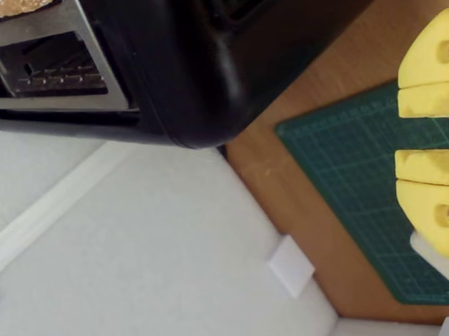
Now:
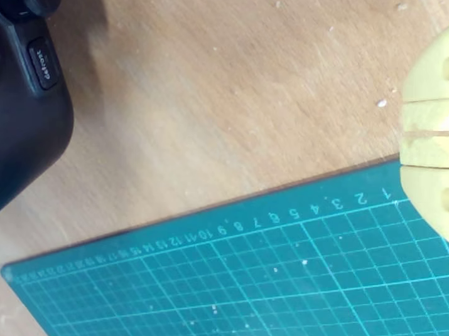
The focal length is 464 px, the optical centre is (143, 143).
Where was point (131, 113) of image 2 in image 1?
out of view
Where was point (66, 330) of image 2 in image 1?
[330, 175]
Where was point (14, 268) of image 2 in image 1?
[287, 124]
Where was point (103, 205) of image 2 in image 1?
[387, 54]
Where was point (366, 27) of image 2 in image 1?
out of view
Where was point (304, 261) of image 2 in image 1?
out of view
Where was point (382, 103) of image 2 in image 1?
out of view
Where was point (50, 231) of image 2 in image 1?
[329, 86]
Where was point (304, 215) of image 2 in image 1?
out of view
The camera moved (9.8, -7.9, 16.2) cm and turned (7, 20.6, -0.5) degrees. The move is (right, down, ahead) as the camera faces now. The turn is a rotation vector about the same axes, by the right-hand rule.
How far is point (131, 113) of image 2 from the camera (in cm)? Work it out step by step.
In image 1: out of view, so can't triangulate
Estimated depth ≈ 32.7 cm
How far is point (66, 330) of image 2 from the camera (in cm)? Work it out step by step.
In image 1: (330, 175)
Lens distortion: small
Without the rotation = (330, 175) rotated by (-7, -20.6, 0.5) degrees = (155, 230)
Disparity in y = 230 - 330 = -100 px
Pixels from centre = 230 - 143 = 87 px
Depth = (focal length · move down - pixels from centre · move ahead) / disparity = (464 · (-7.9) - 87 · 16.2) / (-100) = (-3665.6 - 1409.4) / (-100) = -5075 / (-100) = 50.8 cm
